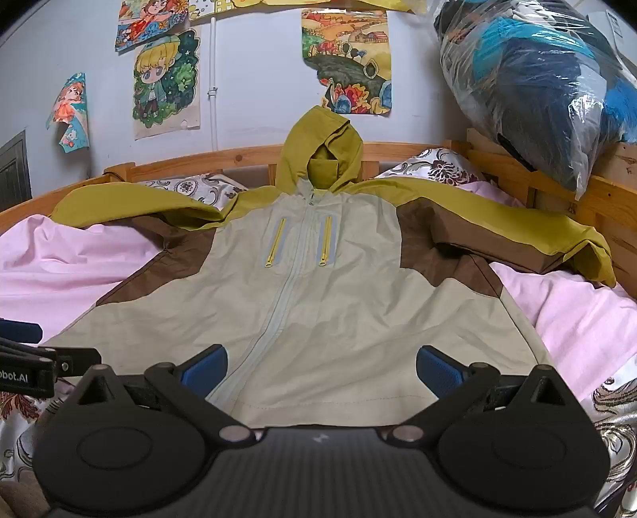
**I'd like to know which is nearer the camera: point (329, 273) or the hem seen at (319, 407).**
That's the hem seen at (319, 407).

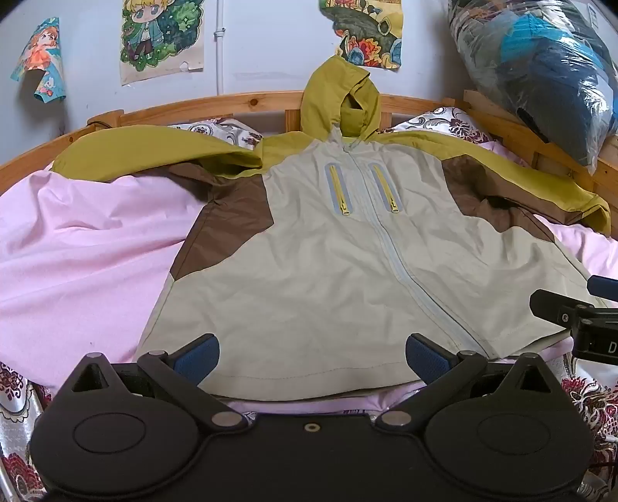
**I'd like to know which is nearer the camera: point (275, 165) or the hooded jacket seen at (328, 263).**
That's the hooded jacket seen at (328, 263).

